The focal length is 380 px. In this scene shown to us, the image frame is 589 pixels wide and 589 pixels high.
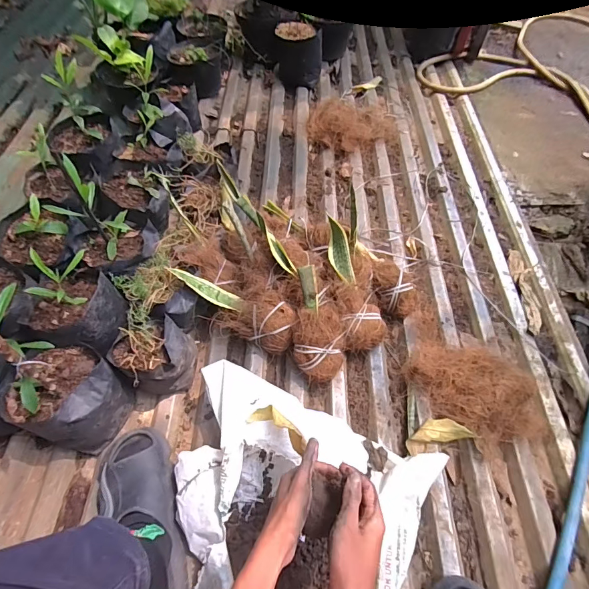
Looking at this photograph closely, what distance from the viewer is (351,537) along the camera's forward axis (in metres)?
0.414

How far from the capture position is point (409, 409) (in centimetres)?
73.4

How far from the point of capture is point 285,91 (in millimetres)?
1311

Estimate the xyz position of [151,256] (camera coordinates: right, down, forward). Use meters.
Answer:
(-0.286, -0.077, 0.763)

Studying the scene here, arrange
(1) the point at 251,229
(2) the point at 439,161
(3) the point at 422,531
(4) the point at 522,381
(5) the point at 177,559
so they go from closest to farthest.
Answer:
(5) the point at 177,559
(3) the point at 422,531
(4) the point at 522,381
(1) the point at 251,229
(2) the point at 439,161

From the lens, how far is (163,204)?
85.3cm

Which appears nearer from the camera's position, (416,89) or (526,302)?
(526,302)

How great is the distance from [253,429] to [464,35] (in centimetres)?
156.4

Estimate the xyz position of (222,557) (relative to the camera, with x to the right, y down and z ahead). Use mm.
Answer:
(-100, 365, 527)

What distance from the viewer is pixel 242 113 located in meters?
1.232

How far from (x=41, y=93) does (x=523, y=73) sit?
65.89 inches

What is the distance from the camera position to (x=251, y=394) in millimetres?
646

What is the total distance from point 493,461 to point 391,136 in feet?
3.042

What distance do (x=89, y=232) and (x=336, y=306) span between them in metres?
0.518

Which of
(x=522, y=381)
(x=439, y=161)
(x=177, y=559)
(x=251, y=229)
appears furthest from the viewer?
(x=439, y=161)

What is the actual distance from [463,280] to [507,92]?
0.877 metres

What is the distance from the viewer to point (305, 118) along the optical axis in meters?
1.219

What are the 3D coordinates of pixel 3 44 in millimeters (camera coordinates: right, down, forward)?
(-1015, -871, 1324)

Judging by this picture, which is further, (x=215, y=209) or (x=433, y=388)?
(x=215, y=209)

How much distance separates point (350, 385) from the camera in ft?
2.526

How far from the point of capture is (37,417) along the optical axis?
582mm

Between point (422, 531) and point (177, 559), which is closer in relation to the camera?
point (177, 559)

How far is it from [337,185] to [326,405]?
0.609 meters
